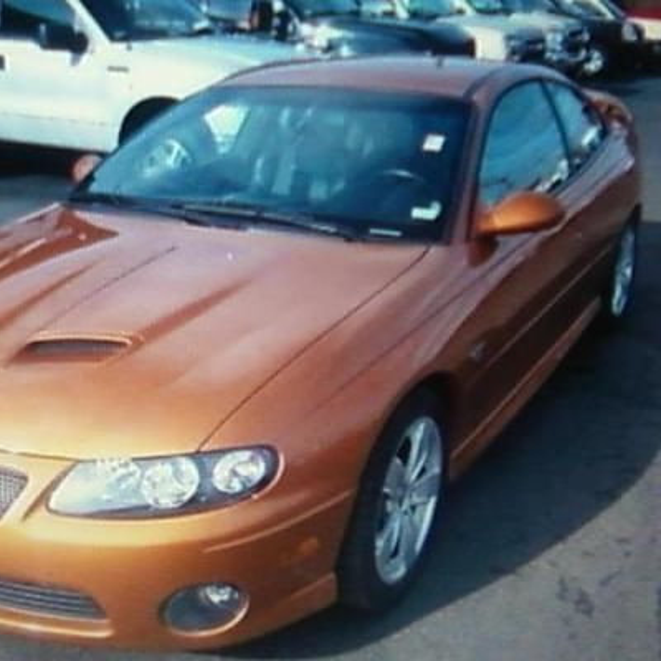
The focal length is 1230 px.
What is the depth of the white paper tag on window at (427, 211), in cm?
405.9
